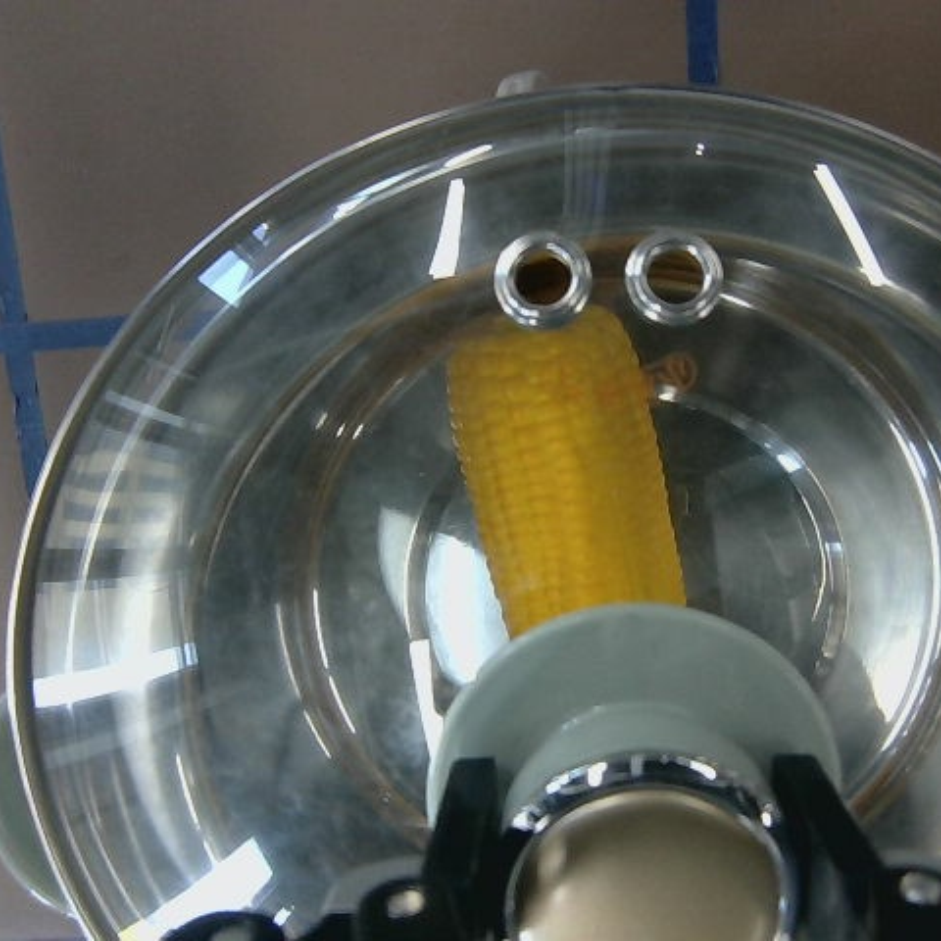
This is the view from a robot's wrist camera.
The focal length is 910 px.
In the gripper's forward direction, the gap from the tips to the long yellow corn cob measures 6.6cm.
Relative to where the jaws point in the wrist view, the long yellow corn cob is 5.8cm up.
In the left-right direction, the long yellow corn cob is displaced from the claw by 1.4cm to the left.
